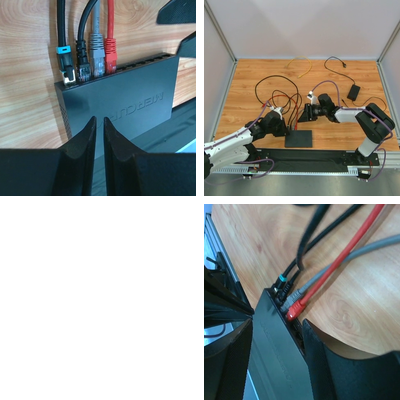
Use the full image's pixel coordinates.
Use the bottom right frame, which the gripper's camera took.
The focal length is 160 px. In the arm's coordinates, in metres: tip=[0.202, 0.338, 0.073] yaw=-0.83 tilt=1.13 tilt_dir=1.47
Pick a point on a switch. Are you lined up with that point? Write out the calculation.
Switch: at (276, 367)
Spot straight below the gripper: (321, 314)
Gap right in the image ≈ -0.061 m
Gap up in the image ≈ -0.087 m
Image right, in the arm's axes = (cos(yaw), sin(yaw)) = (cos(-0.83), sin(-0.83)) = (0.675, -0.738)
Image up, in the arm's axes = (-sin(yaw), cos(yaw)) = (0.738, 0.675)
Move = gap right × image right + gap up × image up = -0.061 × (0.675, -0.738) + (-0.087) × (0.738, 0.675) = (-0.105, -0.014) m
Goal = tip + move = (0.202, 0.338) + (-0.105, -0.014) = (0.097, 0.324) m
Length of the move = √((-0.105)² + (-0.014)²) = 0.106 m
Lined up (within 0.02 m)? 0.106 ≥ 0.02, so no
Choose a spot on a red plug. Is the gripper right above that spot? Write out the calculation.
Red plug: at (295, 309)
Spot straight below the gripper: (321, 314)
Gap right in the image ≈ -0.029 m
Gap up in the image ≈ 0.004 m
Image right, in the arm's axes = (cos(yaw), sin(yaw)) = (cos(-0.83), sin(-0.83)) = (0.675, -0.738)
Image up, in the arm's axes = (-sin(yaw), cos(yaw)) = (0.738, 0.675)
Move = gap right × image right + gap up × image up = -0.029 × (0.675, -0.738) + 0.004 × (0.738, 0.675) = (-0.017, 0.024) m
Goal = tip + move = (0.202, 0.338) + (-0.017, 0.024) = (0.185, 0.362) m
Length of the move = √((-0.017)² + 0.024²) = 0.029 m
Lined up (within 0.02 m)? 0.029 ≥ 0.02, so no
